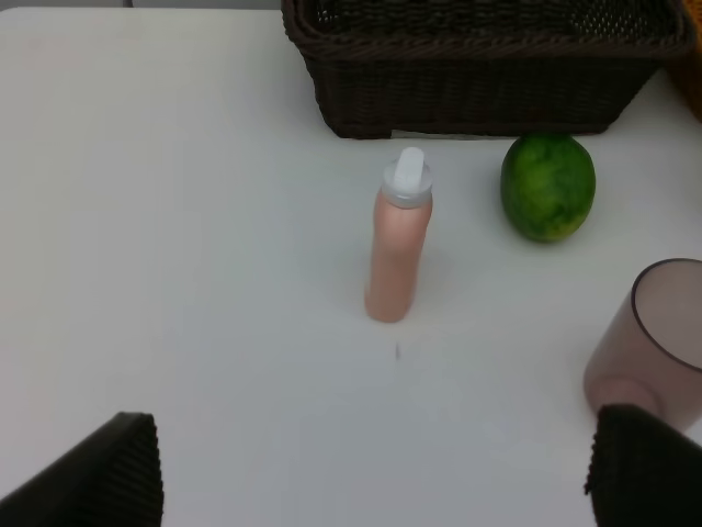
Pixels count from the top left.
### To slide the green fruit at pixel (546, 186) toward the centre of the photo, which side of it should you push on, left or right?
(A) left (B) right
B

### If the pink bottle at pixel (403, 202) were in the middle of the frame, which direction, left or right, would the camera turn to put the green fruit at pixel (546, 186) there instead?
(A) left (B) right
B

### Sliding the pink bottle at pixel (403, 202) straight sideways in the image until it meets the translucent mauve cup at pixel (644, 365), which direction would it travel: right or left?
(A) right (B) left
A

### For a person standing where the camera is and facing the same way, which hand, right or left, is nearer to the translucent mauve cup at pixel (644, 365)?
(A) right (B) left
A

